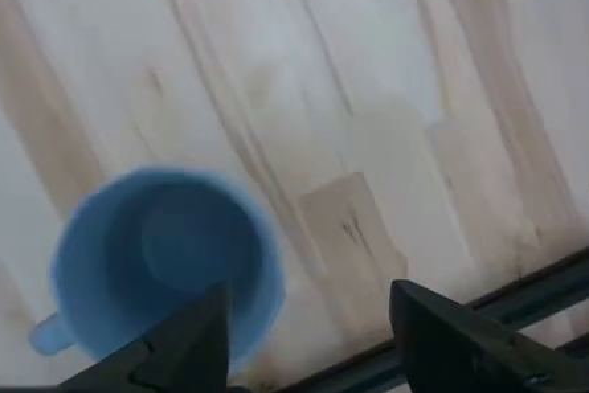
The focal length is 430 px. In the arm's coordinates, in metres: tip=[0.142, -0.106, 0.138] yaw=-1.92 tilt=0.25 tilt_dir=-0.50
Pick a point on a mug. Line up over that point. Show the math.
Mug: at (170, 233)
Spot straight below the gripper: (277, 222)
Offset right in the picture ~ -0.065 m
Offset up in the picture ~ -0.006 m
Picture right, in the arm's axes = (cos(yaw), sin(yaw)) = (cos(-1.92), sin(-1.92)) = (-0.342, -0.940)
Picture up, in the arm's axes = (-sin(yaw), cos(yaw)) = (0.940, -0.342)
Move = offset right * picture right + offset up * picture up = -0.065 * (-0.342, -0.940) + (-0.006) * (0.940, -0.342) = (0.017, 0.063) m
New position = tip + move = (0.142, -0.106) + (0.017, 0.063) = (0.159, -0.043) m
Distance to move = sqrt(0.017**2 + 0.063**2) = 0.065 m
Lined up before moving (within 0.02 m)? 0.065 >= 0.02, so no
